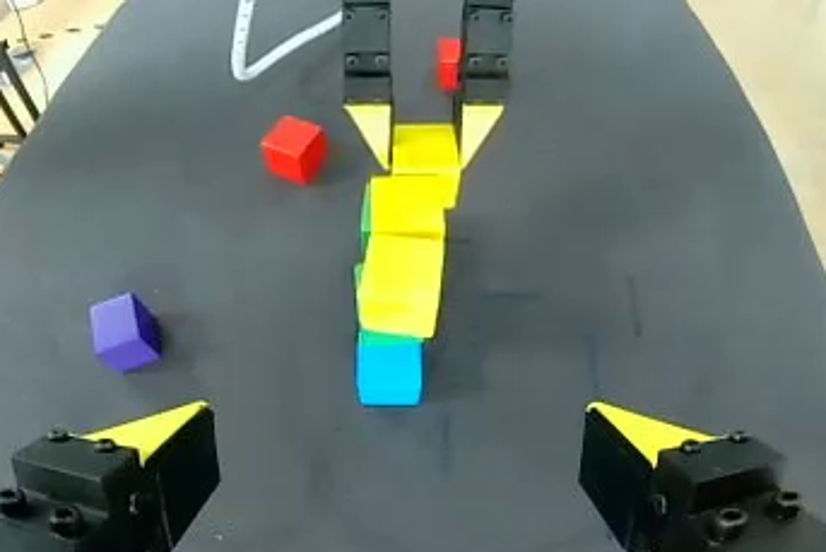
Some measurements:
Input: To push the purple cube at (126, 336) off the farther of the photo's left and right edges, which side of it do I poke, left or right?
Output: Left
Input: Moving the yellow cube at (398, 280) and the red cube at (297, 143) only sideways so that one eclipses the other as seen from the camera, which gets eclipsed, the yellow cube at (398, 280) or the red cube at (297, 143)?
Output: The red cube
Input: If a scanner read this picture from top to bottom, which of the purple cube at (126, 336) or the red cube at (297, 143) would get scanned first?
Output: The red cube
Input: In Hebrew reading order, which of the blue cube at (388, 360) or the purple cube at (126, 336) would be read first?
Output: The blue cube
